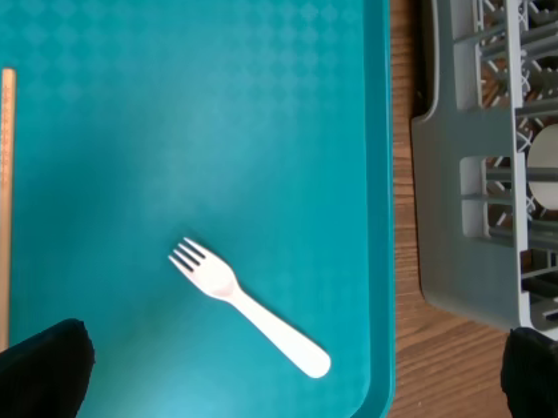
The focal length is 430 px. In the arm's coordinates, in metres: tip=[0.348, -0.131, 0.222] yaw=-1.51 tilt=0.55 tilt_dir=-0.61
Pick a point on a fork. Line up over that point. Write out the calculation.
Fork: pixel (197, 262)
Spot straight below the gripper: (182, 226)
Offset right in the picture ≈ 0.010 m
Offset up in the picture ≈ -0.026 m
Picture right, in the arm's axes = (cos(yaw), sin(yaw)) = (cos(-1.51), sin(-1.51)) = (0.061, -0.998)
Picture up, in the arm's axes = (-sin(yaw), cos(yaw)) = (0.998, 0.061)
Move = offset right × picture right + offset up × picture up = 0.010 × (0.061, -0.998) + (-0.026) × (0.998, 0.061) = (-0.025, -0.012) m
New position = tip + move = (0.348, -0.131) + (-0.025, -0.012) = (0.323, -0.143) m
Length of the move = √((-0.025)² + (-0.012)²) = 0.028 m
Lined up before moving (within 0.02 m)? 0.028 ≥ 0.02, so no
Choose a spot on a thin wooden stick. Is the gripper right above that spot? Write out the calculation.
Thin wooden stick: pixel (8, 75)
Spot straight below the gripper: (182, 226)
Offset right in the picture ≈ -0.105 m
Offset up in the picture ≈ 0.097 m
Picture right, in the arm's axes = (cos(yaw), sin(yaw)) = (cos(-1.51), sin(-1.51)) = (0.061, -0.998)
Picture up, in the arm's axes = (-sin(yaw), cos(yaw)) = (0.998, 0.061)
Move = offset right × picture right + offset up × picture up = -0.105 × (0.061, -0.998) + 0.097 × (0.998, 0.061) = (0.090, 0.111) m
New position = tip + move = (0.348, -0.131) + (0.090, 0.111) = (0.438, -0.020) m
Length of the move = √(0.090² + 0.111²) = 0.143 m
Lined up (within 0.02 m)? 0.143 ≥ 0.02, so no
